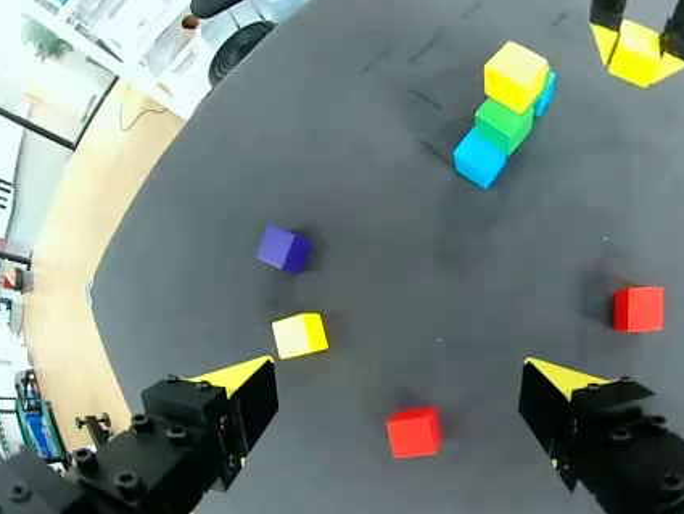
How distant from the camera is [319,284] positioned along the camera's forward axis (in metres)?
0.29

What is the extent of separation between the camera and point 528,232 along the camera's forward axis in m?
0.22

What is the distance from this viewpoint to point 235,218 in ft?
1.11

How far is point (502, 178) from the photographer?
238 mm

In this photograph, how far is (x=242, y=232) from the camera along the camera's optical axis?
332 mm

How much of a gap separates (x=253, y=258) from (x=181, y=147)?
8.39 inches

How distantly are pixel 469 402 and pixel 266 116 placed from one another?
0.34 metres

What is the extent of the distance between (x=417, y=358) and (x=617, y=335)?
156 mm

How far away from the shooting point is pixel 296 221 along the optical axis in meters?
0.31

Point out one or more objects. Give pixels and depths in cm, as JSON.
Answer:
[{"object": "purple cube", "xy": [282, 248], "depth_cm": 27.5}]

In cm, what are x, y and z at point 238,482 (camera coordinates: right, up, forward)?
(-12.2, -24.2, 29.7)

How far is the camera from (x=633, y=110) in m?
0.19

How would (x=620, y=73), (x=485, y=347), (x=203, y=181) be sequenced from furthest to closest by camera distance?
(x=203, y=181) > (x=485, y=347) > (x=620, y=73)

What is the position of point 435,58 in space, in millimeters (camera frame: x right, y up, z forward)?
(85, 192, 279)

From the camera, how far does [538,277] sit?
21.6 centimetres

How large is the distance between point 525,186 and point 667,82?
0.678 ft

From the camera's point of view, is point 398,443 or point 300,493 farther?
point 300,493

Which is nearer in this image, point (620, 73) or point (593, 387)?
point (593, 387)
